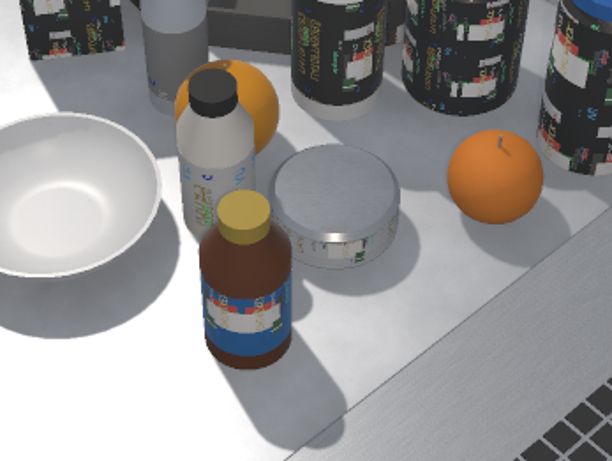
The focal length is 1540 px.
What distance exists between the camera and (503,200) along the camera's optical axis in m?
0.980

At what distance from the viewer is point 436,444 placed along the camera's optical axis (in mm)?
894

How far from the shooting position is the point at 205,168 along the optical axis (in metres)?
0.952

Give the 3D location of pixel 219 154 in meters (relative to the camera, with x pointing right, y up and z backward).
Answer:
(-0.053, 0.047, -0.942)

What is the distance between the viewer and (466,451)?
891mm

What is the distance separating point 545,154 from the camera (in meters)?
1.049

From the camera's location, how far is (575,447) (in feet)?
2.931

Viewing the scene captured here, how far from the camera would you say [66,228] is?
100.8 cm

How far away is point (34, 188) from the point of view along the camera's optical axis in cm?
103.1

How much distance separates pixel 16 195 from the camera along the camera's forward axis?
3.368 ft
